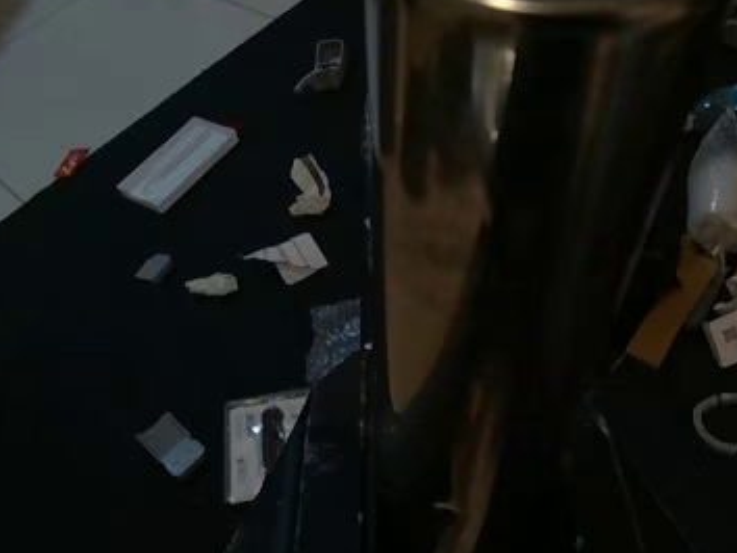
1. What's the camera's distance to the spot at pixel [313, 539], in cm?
6.5cm.
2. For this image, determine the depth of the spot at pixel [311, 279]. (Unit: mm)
939mm.
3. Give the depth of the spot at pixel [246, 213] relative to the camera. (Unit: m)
1.037m.
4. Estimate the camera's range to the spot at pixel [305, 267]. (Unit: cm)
94.9cm.
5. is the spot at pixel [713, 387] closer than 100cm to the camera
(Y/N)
Y.
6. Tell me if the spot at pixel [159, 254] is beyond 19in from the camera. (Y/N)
Y.
